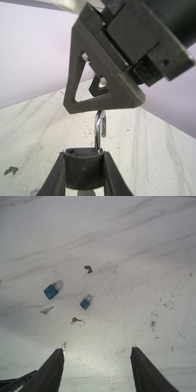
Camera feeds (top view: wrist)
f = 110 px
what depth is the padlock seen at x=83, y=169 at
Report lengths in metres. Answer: 0.085
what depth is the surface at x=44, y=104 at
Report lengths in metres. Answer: 0.495
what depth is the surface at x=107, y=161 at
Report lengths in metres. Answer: 0.082
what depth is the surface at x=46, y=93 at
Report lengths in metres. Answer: 0.590
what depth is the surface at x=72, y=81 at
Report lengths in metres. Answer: 0.103
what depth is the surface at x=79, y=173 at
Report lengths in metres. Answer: 0.085
